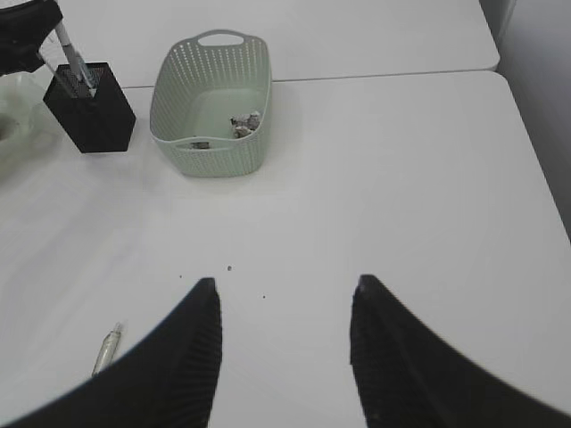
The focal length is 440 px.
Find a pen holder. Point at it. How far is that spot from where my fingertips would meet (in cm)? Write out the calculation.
Where the fingertips would meet: pixel (283, 288), depth: about 12.1 cm
Pen holder: pixel (98, 120), depth: about 60.7 cm
Ahead = object depth - fingertip depth = 60.7 - 12.1 = 48.6 cm
Right of the fingertips: about -25.9 cm
Down from the fingertips: about -13.0 cm
Distance = sqrt(ahead^2 + right^2 + down^2) = sqrt(48.6^2 + (-25.9)^2 + (-13.0)^2) = 56.6 cm
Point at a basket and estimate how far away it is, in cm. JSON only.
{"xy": [209, 85], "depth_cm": 71.1}
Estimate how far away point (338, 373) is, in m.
0.463
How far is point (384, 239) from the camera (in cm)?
54.4
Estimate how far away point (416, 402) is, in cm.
6.8
